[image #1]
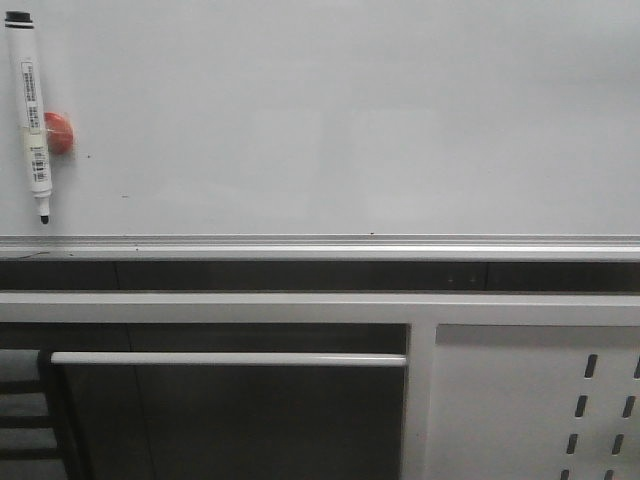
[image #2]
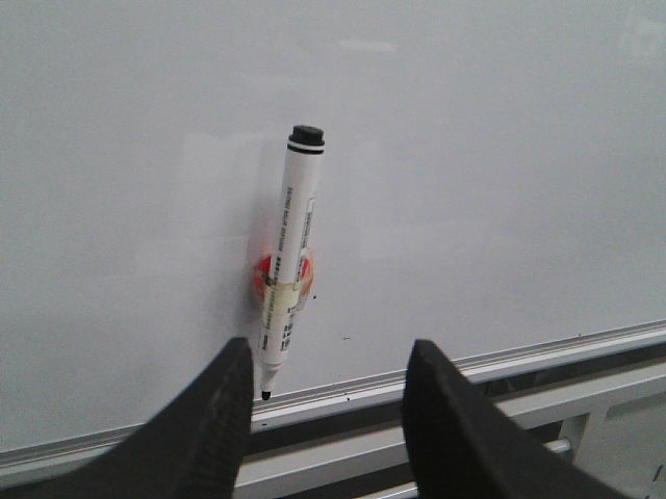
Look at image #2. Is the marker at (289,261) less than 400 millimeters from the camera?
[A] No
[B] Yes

B

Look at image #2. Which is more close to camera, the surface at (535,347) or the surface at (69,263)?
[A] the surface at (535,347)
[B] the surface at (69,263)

B

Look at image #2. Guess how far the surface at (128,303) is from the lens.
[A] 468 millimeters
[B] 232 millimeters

B

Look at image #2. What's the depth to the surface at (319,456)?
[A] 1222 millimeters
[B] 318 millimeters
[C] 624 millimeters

B

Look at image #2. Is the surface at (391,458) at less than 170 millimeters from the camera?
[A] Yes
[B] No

B

